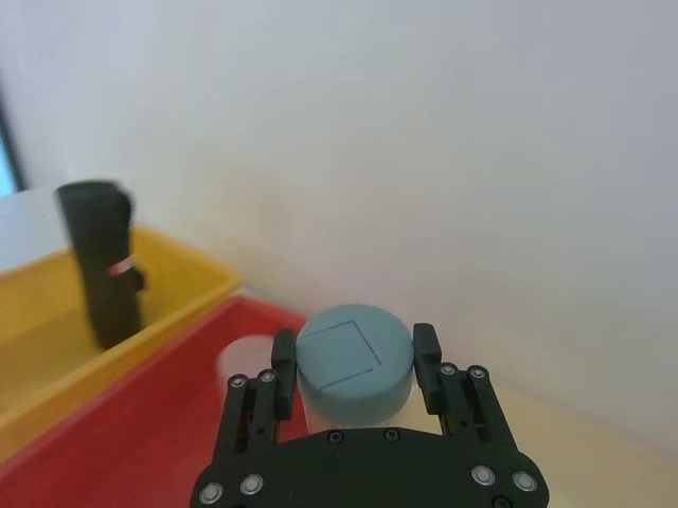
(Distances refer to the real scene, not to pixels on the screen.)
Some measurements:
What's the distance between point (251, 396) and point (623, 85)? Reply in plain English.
As the crow flies, point (251, 396) to point (623, 85) is 259 mm.
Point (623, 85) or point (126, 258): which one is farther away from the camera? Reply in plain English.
From the camera's viewpoint, the farther of point (623, 85) and point (126, 258) is point (126, 258).
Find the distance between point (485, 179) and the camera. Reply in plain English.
By my estimate, point (485, 179) is 305 mm from the camera.
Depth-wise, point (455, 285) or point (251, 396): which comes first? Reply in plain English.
Between point (251, 396) and point (455, 285), the nearer to the camera turns out to be point (251, 396).
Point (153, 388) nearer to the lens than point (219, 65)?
yes
